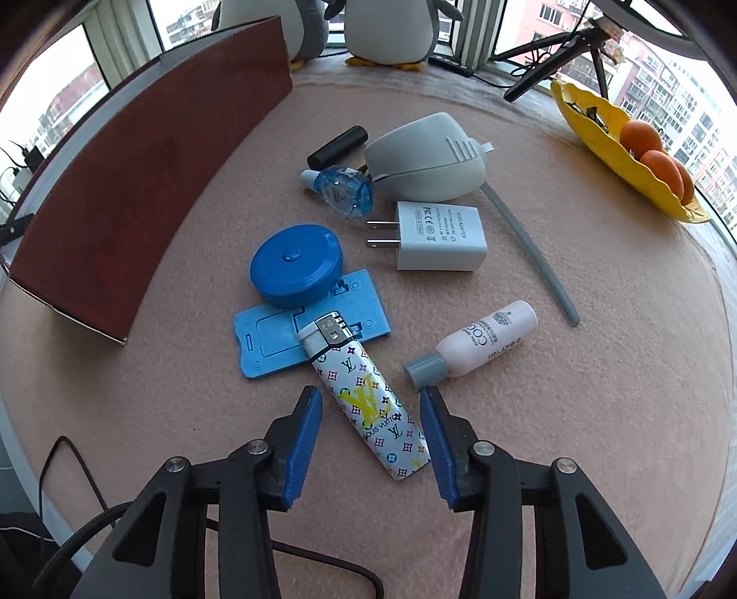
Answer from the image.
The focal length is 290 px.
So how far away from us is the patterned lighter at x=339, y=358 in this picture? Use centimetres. 12.2 cm
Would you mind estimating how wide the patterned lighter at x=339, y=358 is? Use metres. 0.022 m
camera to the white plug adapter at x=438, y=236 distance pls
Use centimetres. 13.7 cm
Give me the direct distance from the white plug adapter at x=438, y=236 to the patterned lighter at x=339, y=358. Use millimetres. 78 mm
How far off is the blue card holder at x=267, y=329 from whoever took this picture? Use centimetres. 13.8 cm
